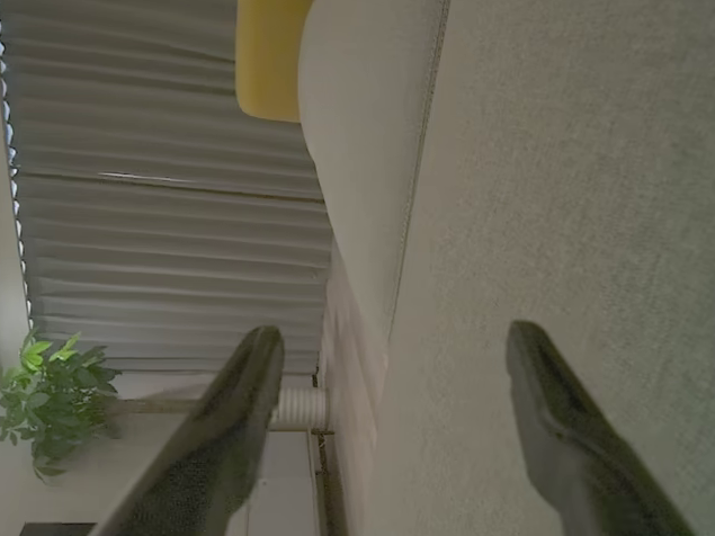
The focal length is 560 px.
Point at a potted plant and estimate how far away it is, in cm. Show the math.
Location: (53, 389)
Opposite edges: (11, 443), (102, 347)
Apparent size = √((102 − 11)² + (443 − 347)²) = 132 px
True size ≈ 79.2 cm
Depth = focal length × true size ÷ apparent size = 560 × 79.2 ÷ 132 = 336.0 cm
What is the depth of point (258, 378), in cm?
9.1
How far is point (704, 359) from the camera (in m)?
0.13
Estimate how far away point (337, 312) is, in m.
3.54
